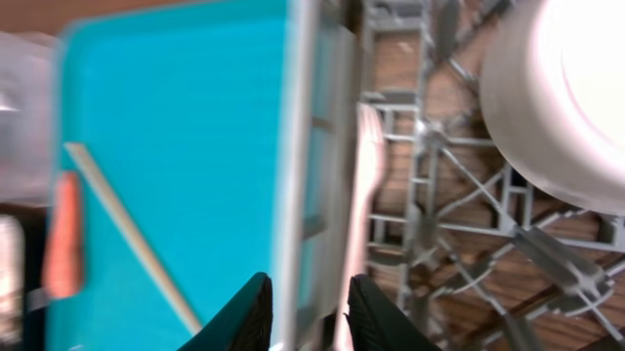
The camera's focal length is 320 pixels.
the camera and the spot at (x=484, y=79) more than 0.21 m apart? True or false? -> false
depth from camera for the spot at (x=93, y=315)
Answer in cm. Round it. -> It's about 34 cm away.
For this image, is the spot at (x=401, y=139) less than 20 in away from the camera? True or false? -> true
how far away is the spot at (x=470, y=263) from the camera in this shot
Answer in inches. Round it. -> Its depth is about 8 in.
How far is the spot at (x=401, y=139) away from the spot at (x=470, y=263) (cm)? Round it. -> Roughly 9 cm.
